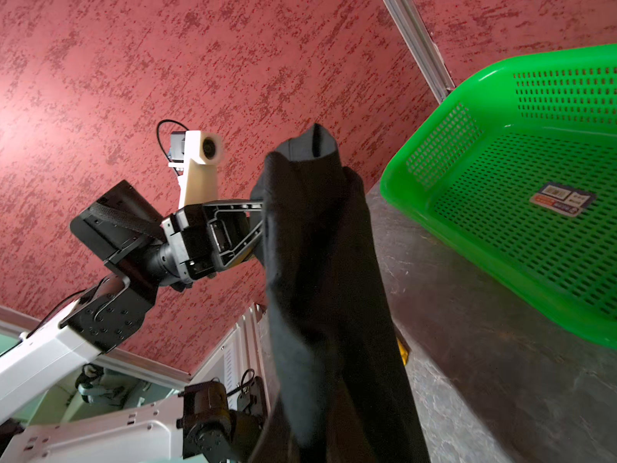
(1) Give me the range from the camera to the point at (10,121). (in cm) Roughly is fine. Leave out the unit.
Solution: 45
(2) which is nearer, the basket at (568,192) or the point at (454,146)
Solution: basket at (568,192)
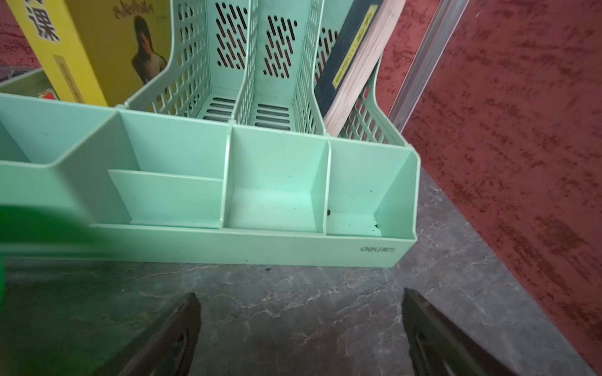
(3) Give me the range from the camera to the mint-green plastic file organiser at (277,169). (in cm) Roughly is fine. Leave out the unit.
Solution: 19
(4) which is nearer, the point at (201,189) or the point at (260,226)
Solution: point at (201,189)
